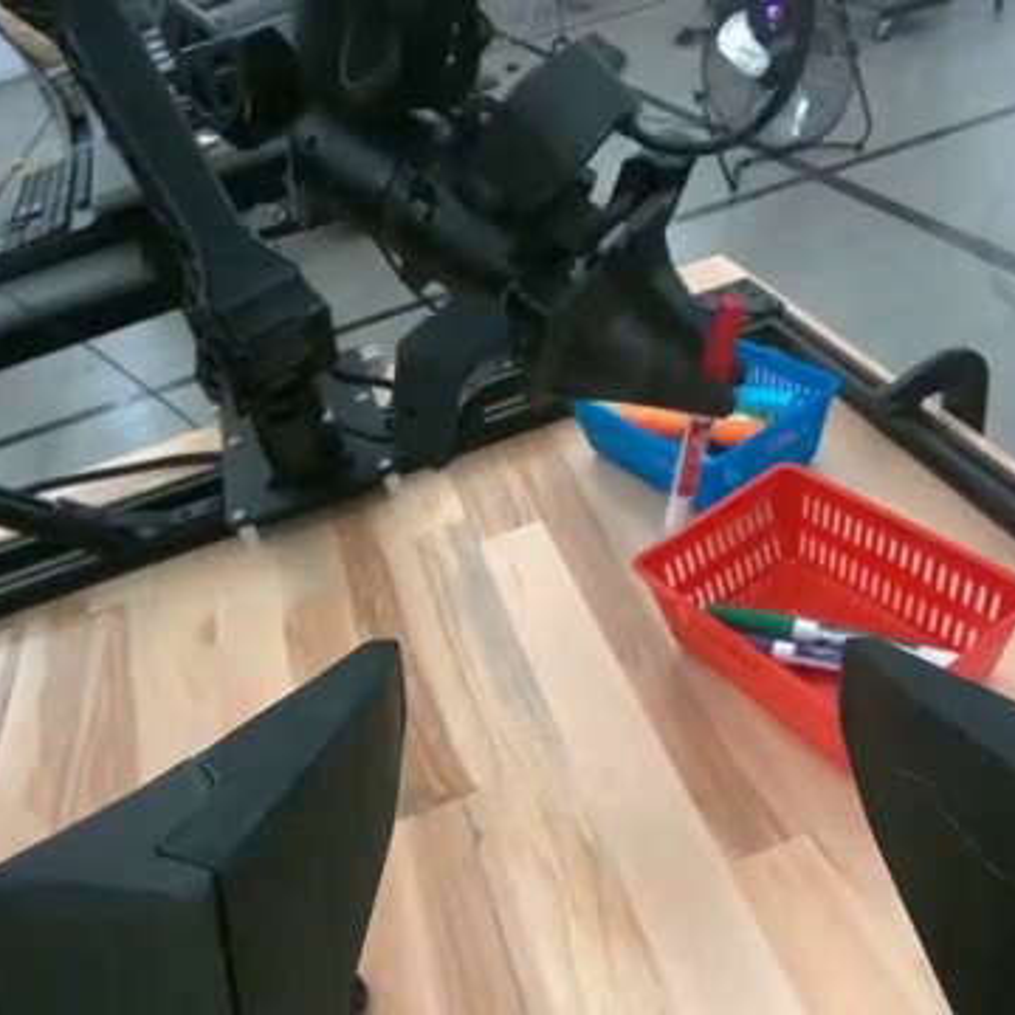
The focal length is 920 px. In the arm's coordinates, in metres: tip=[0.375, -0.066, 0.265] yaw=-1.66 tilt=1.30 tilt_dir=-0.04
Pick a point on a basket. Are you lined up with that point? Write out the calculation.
Basket: at (802, 551)
Spot straight below the gripper: below the image
Gap right in the image: about 0.097 m
Gap up in the image: about 0.321 m
Image right, in the arm's axes = (cos(yaw), sin(yaw)) = (cos(-1.66), sin(-1.66)) = (-0.089, -0.996)
Image up, in the arm's axes = (-sin(yaw), cos(yaw)) = (0.996, -0.089)
Move = gap right * image right + gap up * image up = 0.097 * (-0.089, -0.996) + 0.321 * (0.996, -0.089) = (0.311, -0.125) m
New position = tip + move = (0.375, -0.066) + (0.311, -0.125) = (0.686, -0.191) m
Length of the move = sqrt(0.311^2 + (-0.125)^2) = 0.335 m
Lined up (within 0.02 m)? 0.335 >= 0.02, so no
